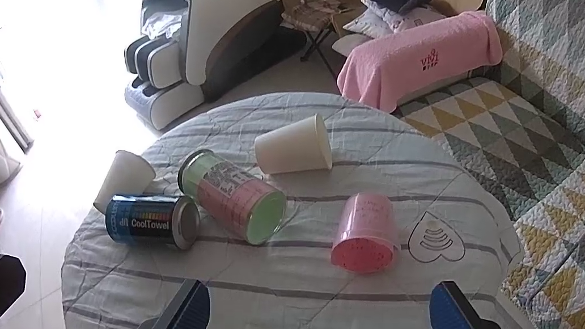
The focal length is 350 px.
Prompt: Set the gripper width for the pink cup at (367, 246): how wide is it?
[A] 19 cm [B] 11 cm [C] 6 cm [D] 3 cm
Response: [C] 6 cm

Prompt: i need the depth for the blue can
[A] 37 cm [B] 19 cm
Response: [A] 37 cm

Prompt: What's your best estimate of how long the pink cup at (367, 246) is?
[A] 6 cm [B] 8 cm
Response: [B] 8 cm

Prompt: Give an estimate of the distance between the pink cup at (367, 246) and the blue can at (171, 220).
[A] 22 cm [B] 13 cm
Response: [A] 22 cm

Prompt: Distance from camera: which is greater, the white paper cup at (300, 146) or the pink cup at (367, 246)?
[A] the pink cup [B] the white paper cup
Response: [B] the white paper cup

